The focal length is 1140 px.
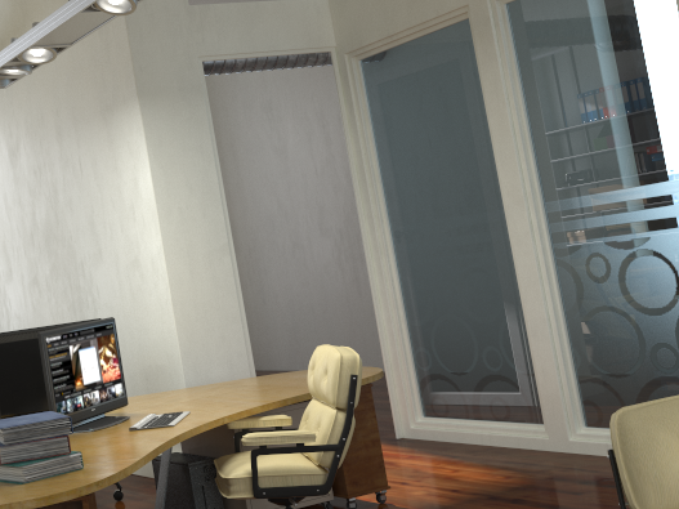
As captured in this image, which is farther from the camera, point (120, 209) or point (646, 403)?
point (120, 209)

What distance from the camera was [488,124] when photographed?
809 centimetres

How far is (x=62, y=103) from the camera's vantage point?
9083mm

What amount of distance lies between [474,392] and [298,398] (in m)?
2.55

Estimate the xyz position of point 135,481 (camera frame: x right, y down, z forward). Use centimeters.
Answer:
(-147, 170, 851)

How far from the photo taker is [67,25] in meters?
5.95

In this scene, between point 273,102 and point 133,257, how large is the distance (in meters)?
6.78

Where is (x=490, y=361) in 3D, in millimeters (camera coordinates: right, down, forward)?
(976, 726, 8475)

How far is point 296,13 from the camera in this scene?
29.4 ft

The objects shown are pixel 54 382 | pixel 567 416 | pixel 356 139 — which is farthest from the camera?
pixel 356 139

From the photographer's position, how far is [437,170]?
339 inches

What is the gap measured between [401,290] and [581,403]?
168 centimetres

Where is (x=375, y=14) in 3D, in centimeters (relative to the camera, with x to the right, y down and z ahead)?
(25, -176, 874)

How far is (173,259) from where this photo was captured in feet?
26.7

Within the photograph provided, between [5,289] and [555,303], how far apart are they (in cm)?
519

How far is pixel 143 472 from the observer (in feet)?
28.4

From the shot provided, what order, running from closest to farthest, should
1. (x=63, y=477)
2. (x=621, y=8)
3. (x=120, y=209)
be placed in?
(x=63, y=477) < (x=621, y=8) < (x=120, y=209)

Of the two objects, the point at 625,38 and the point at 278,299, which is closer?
the point at 625,38

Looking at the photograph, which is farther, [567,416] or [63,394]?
[567,416]

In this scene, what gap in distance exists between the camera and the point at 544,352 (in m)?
7.97

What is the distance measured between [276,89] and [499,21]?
717 cm

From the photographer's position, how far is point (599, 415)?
782 cm

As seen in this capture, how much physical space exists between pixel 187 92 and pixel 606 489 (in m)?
3.73
